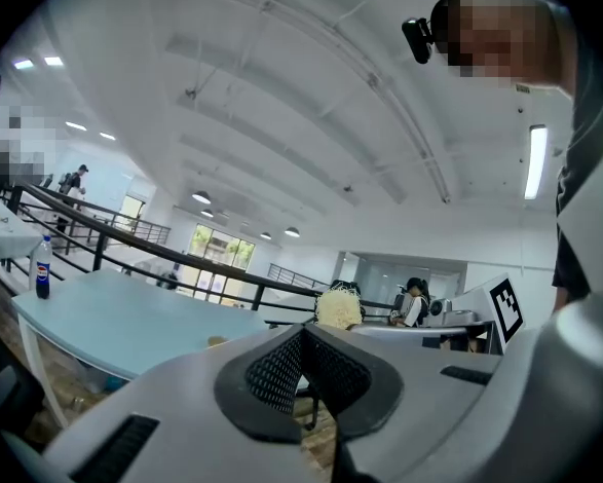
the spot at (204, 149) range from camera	3858 mm
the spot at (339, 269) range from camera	5148 mm
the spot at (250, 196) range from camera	5871 mm
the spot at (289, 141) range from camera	3256 mm
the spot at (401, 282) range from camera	4598 mm
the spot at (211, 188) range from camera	5831 mm
